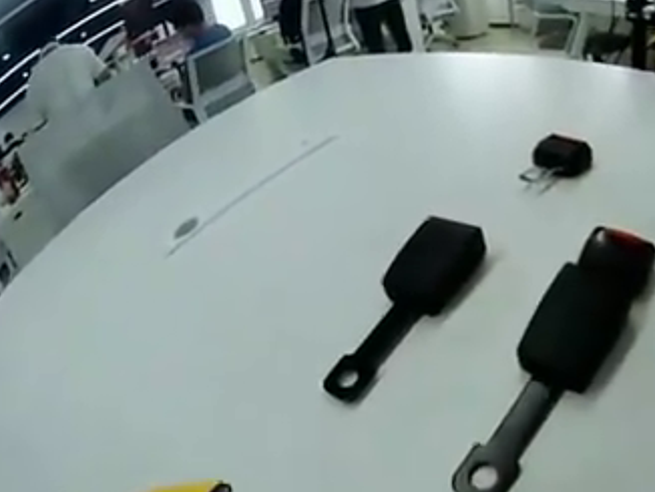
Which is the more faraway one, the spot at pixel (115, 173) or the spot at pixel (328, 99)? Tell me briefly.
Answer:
The spot at pixel (115, 173), by depth.
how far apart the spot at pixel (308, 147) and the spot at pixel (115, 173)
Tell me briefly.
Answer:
Around 67 centimeters, point to point.
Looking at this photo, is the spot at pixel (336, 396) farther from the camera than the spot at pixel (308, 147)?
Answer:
no
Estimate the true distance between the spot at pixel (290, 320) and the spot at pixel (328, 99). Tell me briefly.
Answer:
~51 centimeters
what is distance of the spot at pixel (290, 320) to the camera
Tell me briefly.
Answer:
32 centimeters from the camera.
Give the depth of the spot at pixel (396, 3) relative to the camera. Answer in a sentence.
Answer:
I'd say 292 centimeters.
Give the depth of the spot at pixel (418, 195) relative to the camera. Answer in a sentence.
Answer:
Its depth is about 39 centimeters.
